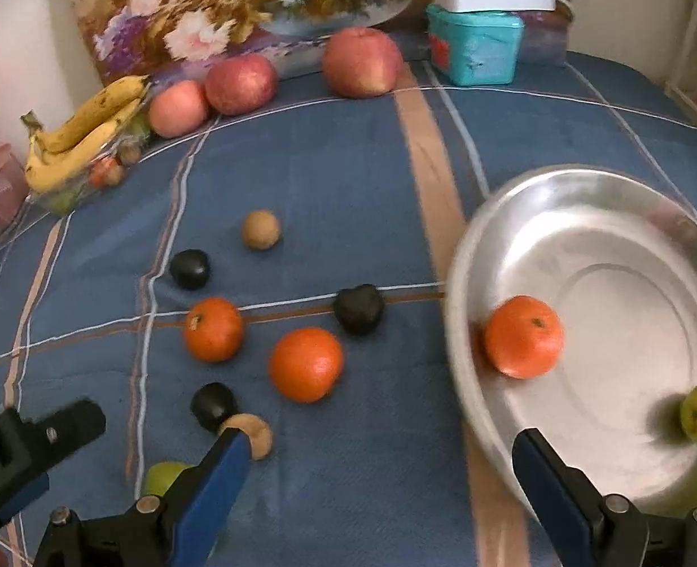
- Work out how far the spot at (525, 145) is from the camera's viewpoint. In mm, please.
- 244mm
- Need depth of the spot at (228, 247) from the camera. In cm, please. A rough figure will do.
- 24cm
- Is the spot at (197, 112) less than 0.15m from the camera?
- no
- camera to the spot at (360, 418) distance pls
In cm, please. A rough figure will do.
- 17cm
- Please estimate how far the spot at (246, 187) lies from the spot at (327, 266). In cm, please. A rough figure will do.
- 11cm
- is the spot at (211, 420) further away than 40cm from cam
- no
